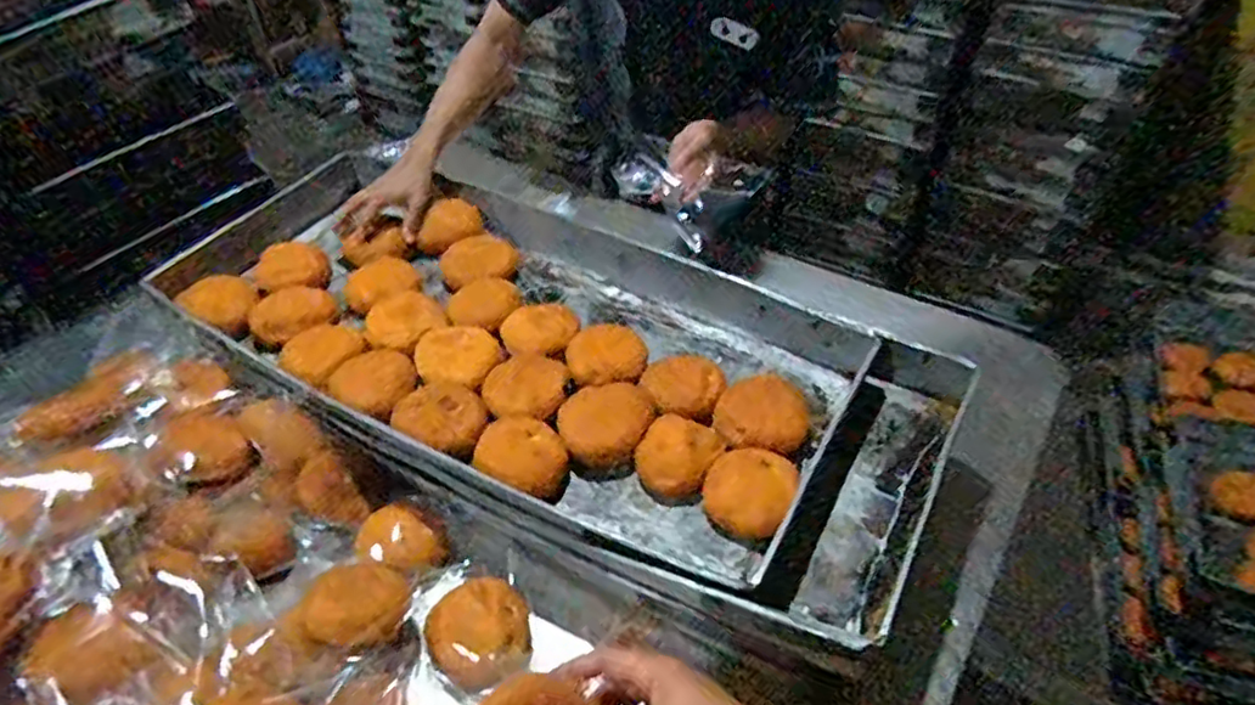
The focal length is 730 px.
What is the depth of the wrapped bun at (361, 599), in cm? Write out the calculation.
Edge pixels: (297, 604), (410, 603)
True span ≈ 10.2 cm
Apparent span = √((410 − 297)² + (604 − 603)²) = 113 px
Depth = focal length × true span / apparent span = 730 × 10.2 / 113 = 65.9 cm
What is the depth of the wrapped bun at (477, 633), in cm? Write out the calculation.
Edge pixels: (477, 576), (477, 691)
True span ≈ 10.7 cm
Apparent span = 691 − 576 = 115 px
Depth = focal length × true span / apparent span = 730 × 10.7 / 115 = 67.9 cm
